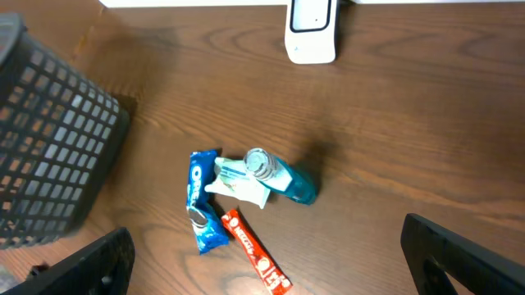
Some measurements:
how far is the bottle away from the gripper tips
Report lengths in inches. Format: JSON
=> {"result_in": 9}
Check the distance from my fingertips to the blue Oreo pack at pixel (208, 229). Report lengths in inches. Format: JSON
=> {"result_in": 15}
